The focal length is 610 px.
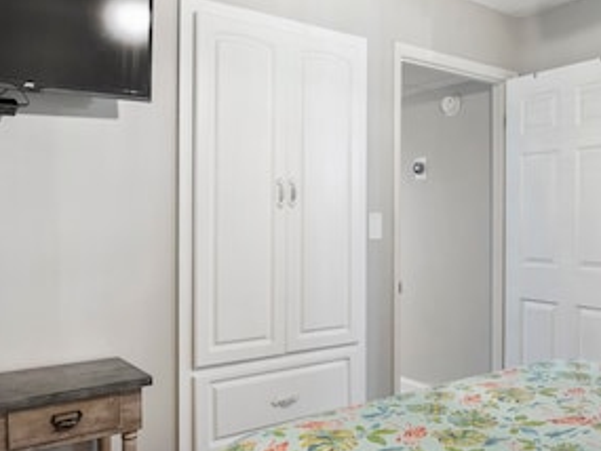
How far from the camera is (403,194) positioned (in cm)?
474

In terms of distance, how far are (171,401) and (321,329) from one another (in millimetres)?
752

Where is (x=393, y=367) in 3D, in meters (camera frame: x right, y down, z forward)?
(0.51, 0.76, 3.19)

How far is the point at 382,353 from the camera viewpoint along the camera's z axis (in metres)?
3.17

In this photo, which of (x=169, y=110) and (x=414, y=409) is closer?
(x=414, y=409)

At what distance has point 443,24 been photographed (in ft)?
11.2

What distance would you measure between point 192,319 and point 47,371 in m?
0.57

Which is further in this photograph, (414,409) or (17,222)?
(17,222)

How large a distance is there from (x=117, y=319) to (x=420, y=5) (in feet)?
7.46

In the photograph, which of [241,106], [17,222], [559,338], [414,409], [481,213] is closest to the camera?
[414,409]

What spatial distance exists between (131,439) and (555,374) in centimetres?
145

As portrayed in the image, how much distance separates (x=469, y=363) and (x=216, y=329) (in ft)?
6.92

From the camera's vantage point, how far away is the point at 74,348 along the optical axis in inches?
92.4

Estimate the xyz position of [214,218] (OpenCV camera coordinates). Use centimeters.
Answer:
(-35, -3, 261)

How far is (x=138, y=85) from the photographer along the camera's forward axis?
2.32 meters

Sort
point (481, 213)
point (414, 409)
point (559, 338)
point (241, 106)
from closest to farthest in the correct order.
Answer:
point (414, 409)
point (241, 106)
point (559, 338)
point (481, 213)

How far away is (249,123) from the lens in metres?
2.69

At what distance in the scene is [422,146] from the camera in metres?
4.52

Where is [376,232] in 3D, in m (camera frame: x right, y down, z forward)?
(0.41, 0.04, 3.14)

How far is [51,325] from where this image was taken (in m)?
2.31

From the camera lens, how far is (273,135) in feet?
9.03

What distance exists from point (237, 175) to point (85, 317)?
32.3 inches
